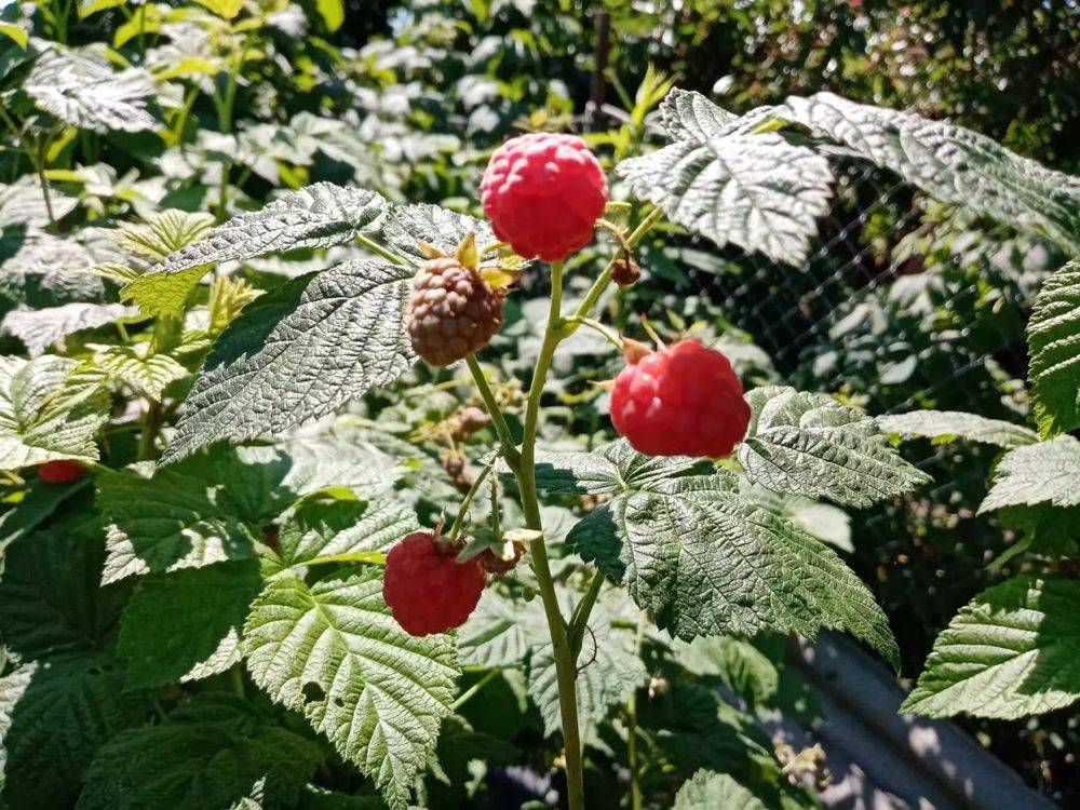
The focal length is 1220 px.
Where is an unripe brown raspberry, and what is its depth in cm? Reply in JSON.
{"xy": [451, 311], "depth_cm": 17.4}
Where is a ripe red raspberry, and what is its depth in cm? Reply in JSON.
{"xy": [680, 403], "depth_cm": 17.9}
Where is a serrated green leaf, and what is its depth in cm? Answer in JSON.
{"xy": [726, 566], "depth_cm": 20.2}
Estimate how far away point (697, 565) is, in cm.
20.0
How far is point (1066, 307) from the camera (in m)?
0.242
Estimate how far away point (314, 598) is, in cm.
24.6
